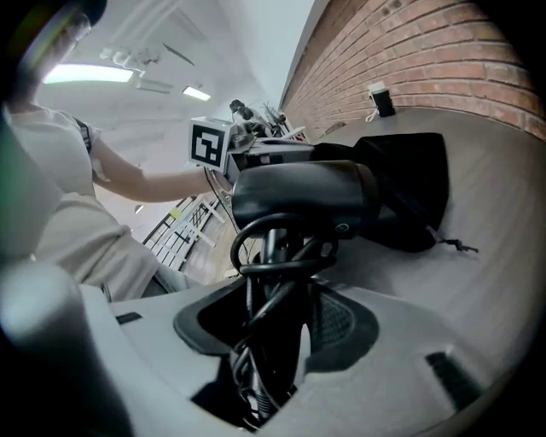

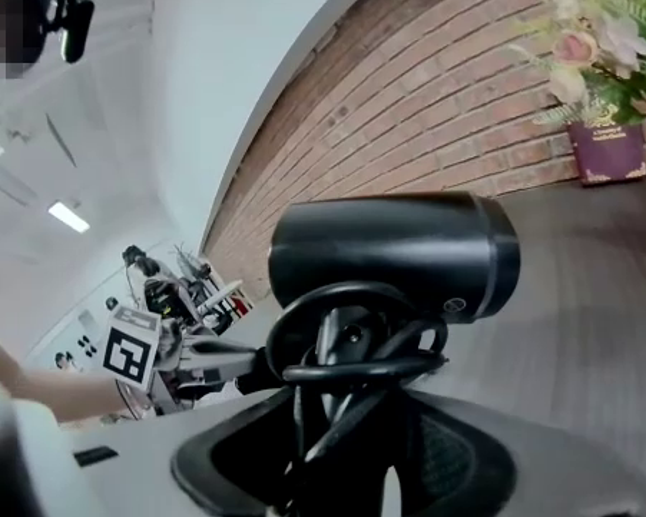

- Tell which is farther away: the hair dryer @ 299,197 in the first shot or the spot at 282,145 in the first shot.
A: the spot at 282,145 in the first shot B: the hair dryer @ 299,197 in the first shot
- A
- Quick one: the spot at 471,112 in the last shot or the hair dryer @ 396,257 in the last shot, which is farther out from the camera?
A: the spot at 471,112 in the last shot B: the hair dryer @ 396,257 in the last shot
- A
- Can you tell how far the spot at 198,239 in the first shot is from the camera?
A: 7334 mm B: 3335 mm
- B
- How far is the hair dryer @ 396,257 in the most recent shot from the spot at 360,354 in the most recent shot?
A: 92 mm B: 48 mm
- B
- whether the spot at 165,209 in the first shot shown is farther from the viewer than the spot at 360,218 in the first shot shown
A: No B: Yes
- B
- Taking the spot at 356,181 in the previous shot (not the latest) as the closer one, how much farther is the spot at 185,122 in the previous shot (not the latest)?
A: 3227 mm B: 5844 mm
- A
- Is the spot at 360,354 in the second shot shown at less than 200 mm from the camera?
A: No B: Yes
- B
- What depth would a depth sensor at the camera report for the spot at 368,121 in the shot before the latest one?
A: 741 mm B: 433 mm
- B
